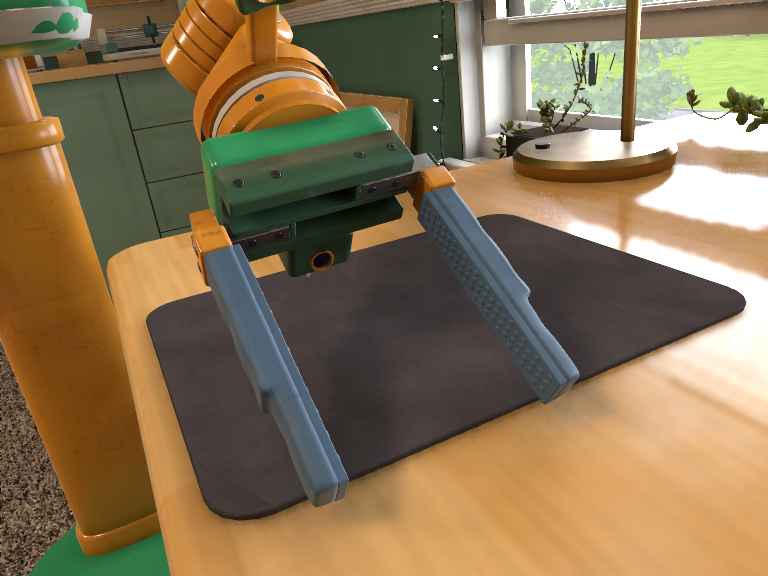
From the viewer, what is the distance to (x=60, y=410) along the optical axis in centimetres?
83.4

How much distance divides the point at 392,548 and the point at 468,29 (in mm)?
1352

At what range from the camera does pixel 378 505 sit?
0.200 metres

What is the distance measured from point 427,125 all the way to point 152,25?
146.7cm

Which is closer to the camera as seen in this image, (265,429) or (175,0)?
(265,429)

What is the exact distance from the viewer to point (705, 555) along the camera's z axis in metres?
0.168

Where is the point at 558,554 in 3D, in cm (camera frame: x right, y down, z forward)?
(5.0, 7.7, 17.4)

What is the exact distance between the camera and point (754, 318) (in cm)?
28.2

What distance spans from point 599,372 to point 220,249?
0.162 m

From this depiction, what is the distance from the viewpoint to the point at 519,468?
20.8 centimetres

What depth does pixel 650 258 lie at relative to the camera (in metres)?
0.360

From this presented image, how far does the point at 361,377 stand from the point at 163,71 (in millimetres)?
2101

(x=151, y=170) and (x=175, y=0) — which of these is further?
(x=175, y=0)

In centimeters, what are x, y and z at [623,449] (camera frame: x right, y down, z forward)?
(8.4, 5.7, 21.1)

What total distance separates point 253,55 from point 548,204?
295 mm

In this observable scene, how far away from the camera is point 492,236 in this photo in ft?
1.367

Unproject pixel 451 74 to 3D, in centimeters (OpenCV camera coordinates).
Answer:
(15.8, -49.9, 140.8)

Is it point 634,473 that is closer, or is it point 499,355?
point 634,473

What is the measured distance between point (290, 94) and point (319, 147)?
2.5 centimetres

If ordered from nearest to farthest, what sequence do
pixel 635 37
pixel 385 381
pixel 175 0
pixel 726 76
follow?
pixel 385 381 → pixel 635 37 → pixel 175 0 → pixel 726 76

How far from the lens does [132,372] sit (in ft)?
1.007

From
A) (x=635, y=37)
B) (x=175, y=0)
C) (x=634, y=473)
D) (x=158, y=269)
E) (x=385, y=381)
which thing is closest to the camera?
(x=634, y=473)

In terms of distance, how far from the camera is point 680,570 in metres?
0.165
